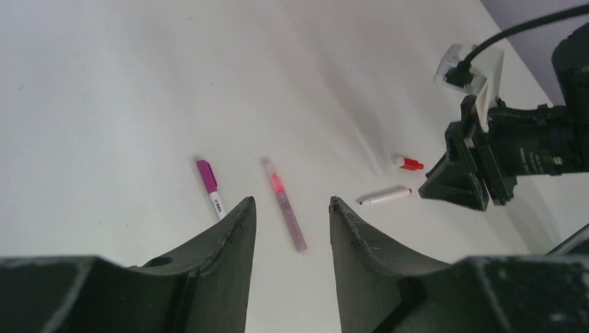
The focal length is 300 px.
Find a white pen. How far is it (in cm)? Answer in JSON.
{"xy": [397, 193], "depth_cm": 42.2}
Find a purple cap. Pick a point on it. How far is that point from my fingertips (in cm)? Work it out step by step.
Where the fingertips would meet: pixel (292, 203), depth: about 14.9 cm
Purple cap: pixel (205, 171), depth: about 34.8 cm
Forward = object depth - fingertip depth = 34.8 - 14.9 = 19.9 cm
Right of the fingertips: about -10.4 cm
Down from the fingertips: about -1.3 cm
Straight-line distance = sqrt(forward^2 + right^2 + down^2) = sqrt(19.9^2 + (-10.4)^2 + (-1.3)^2) = 22.5 cm
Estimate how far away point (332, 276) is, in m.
0.356
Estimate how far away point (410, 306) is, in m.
0.051
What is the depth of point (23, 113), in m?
0.321
